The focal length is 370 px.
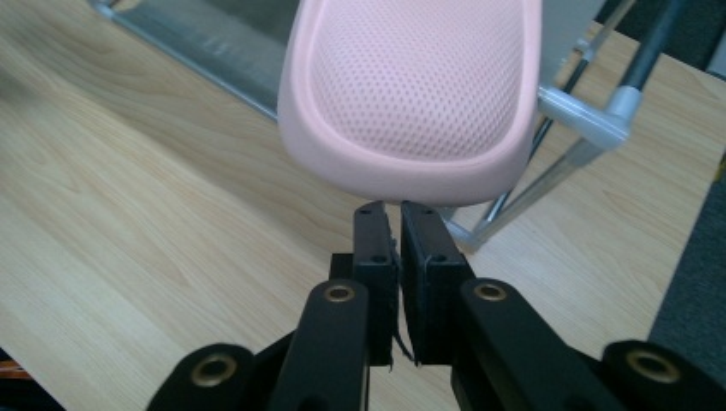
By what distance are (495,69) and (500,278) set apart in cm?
23.4

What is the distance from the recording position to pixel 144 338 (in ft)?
0.984

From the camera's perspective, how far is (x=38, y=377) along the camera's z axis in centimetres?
29.0

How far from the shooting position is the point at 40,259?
322 mm

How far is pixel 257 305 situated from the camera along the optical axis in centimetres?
30.9

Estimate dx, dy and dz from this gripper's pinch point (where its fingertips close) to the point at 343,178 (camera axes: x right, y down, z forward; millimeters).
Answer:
(-16, -16, 24)

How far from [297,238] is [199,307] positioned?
9.8cm

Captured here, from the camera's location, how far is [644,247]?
12.88 inches

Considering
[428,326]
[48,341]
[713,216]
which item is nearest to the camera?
[428,326]

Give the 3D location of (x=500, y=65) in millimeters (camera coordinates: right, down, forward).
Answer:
(51, -52, 137)

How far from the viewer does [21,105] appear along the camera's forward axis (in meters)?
0.375

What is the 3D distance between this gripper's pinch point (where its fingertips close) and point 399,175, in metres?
0.024

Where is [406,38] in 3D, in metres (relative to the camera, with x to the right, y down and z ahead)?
(0.017, -0.064, 0.143)

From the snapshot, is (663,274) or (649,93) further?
(649,93)

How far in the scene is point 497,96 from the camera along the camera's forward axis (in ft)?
0.428

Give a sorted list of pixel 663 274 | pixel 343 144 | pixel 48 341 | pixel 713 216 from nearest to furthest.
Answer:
pixel 343 144
pixel 48 341
pixel 663 274
pixel 713 216

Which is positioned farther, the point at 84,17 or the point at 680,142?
the point at 84,17

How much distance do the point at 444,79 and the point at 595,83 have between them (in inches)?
13.58

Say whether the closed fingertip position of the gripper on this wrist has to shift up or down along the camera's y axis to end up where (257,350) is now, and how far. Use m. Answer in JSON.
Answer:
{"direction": "down", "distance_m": 0.110}

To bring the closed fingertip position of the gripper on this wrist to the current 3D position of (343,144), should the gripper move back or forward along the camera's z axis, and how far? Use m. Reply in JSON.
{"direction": "forward", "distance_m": 0.018}

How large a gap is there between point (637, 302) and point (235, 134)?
1.282 feet

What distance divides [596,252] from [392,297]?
32.0 cm

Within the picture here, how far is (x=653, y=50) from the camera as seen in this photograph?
160 millimetres

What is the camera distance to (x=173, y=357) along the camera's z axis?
29.5 centimetres

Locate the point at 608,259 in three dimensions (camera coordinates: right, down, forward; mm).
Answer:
(216, 47, 324)

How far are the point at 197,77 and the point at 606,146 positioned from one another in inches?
14.83

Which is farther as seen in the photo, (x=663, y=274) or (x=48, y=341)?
(x=663, y=274)
